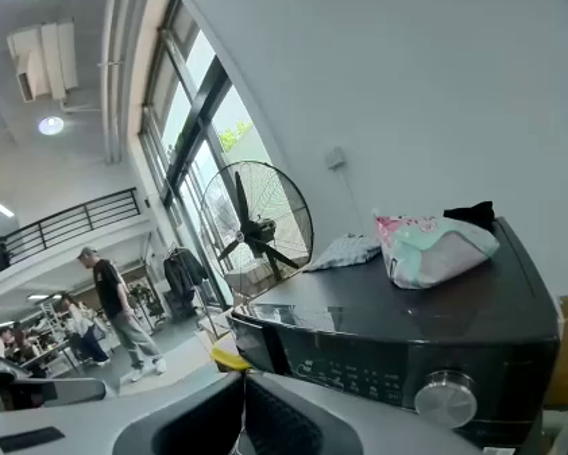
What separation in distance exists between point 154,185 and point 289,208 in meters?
4.30

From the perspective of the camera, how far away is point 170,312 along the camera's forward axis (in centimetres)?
379.5

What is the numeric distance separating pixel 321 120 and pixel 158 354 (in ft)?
8.96

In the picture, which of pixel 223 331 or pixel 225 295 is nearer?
pixel 223 331

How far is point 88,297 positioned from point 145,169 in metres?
3.21

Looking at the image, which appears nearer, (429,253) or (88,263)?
(429,253)

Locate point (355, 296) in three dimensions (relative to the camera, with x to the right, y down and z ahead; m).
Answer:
(0.128, 0.116, 0.341)

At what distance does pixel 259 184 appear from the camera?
3.602 ft

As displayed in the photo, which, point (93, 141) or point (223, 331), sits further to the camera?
point (93, 141)

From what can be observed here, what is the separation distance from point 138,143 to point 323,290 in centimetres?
552.9

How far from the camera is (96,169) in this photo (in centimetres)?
382.3

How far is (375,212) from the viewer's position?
0.47 m

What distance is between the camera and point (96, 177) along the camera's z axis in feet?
12.40

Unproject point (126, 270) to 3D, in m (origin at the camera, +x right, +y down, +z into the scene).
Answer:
(-3.591, 0.867, 3.722)

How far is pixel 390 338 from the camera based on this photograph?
0.19 metres

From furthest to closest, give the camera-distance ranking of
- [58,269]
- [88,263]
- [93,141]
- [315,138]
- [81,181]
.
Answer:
[93,141] > [81,181] > [58,269] > [88,263] > [315,138]

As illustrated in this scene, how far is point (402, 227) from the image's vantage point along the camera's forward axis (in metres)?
0.33

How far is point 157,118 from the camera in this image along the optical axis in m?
3.36

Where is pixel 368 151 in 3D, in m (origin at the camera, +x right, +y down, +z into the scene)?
(0.382, -0.342, 0.908)

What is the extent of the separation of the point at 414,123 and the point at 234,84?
1196mm

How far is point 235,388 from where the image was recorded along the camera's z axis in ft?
0.25

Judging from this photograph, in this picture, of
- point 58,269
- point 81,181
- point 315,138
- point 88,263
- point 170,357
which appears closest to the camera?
point 315,138

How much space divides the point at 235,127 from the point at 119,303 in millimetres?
2271
